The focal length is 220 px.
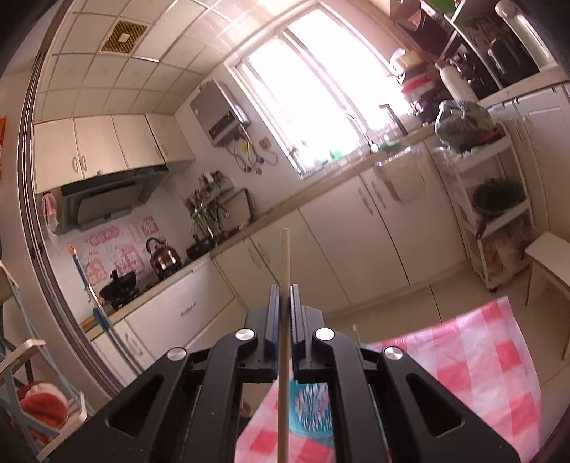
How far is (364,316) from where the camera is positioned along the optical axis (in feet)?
3.831

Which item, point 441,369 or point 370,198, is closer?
point 441,369

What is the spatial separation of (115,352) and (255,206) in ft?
4.957

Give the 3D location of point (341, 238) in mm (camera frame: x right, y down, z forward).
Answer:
(293, -2, 1119)

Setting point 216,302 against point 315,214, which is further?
point 216,302

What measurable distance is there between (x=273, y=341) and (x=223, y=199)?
194.8 cm

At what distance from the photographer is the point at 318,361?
0.225 feet

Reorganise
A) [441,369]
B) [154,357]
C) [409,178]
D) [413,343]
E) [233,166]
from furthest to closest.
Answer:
[233,166]
[154,357]
[409,178]
[413,343]
[441,369]

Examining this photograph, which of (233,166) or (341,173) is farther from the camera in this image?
(233,166)

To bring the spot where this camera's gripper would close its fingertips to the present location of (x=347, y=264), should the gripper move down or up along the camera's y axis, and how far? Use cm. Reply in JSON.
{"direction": "down", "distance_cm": 10.7}

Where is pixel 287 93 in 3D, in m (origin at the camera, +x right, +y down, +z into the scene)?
(0.019, -1.183, 1.504)

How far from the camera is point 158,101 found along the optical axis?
60.02 inches

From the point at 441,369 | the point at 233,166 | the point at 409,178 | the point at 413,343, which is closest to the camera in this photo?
the point at 441,369

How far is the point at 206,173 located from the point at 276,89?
0.959 meters

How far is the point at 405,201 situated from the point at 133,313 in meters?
1.469

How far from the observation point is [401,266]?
1040 millimetres

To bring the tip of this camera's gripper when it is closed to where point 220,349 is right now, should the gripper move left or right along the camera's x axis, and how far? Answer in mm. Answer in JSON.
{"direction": "left", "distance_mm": 24}

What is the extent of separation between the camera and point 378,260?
1080mm

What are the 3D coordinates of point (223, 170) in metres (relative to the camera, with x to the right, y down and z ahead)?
(-0.548, -0.608, 1.849)

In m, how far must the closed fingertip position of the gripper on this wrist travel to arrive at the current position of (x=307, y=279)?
1.179

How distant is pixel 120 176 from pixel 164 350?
3.733 ft

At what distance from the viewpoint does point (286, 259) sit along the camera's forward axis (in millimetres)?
146

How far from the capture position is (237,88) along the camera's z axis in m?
1.559

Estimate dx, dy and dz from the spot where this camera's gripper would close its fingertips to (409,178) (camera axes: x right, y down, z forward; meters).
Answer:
(0.518, -0.287, 0.651)

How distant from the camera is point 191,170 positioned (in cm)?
197.4

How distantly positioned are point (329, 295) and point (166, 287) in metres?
0.972

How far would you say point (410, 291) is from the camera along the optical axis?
3.490 feet
